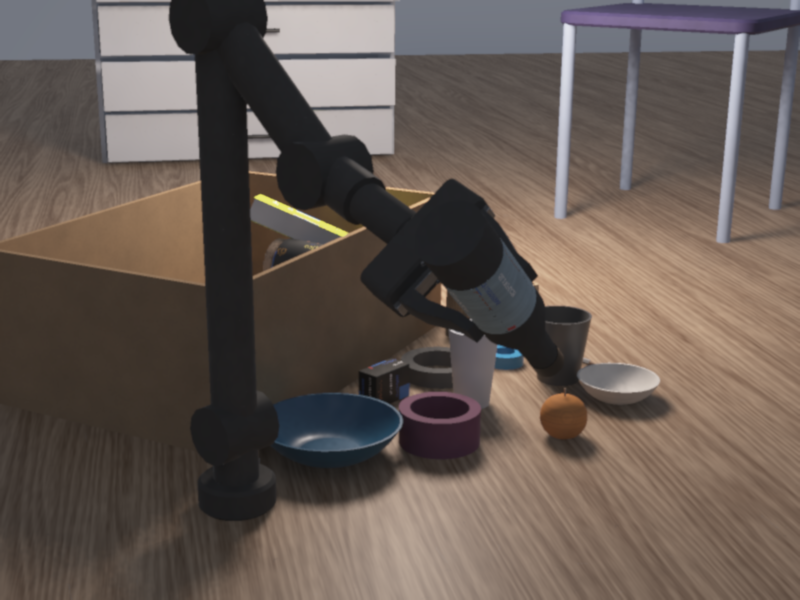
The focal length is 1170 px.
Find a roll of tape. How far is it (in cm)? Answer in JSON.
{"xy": [440, 432], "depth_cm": 144.1}
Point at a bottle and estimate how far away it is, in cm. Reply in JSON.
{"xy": [487, 282], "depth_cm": 92.9}
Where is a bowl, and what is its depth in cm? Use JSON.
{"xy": [334, 428], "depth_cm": 151.7}
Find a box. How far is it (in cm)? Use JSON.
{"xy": [385, 381], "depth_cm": 160.1}
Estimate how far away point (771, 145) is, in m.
3.617
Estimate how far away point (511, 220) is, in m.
2.652
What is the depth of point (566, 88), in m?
2.584
